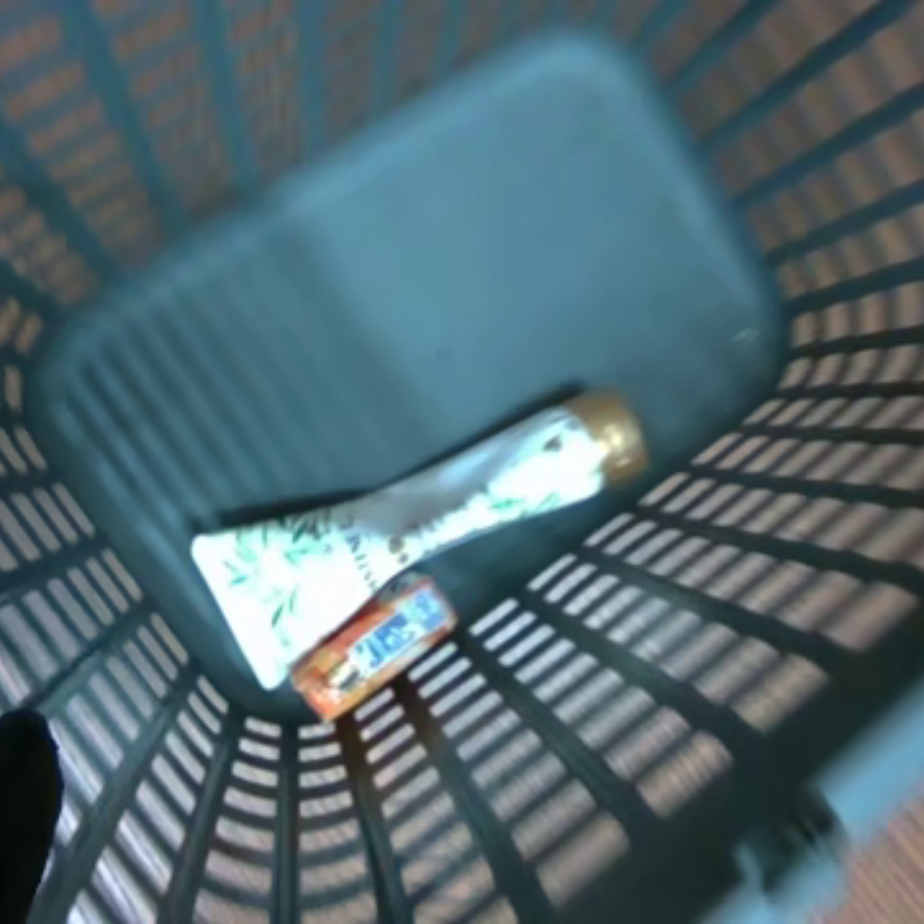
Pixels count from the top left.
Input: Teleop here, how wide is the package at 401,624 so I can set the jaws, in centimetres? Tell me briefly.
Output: Close to 3.1 cm.
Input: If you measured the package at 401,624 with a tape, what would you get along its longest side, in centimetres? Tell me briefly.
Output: Approximately 7.3 cm.
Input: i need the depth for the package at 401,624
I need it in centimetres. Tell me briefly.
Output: 37.1 cm from the camera.
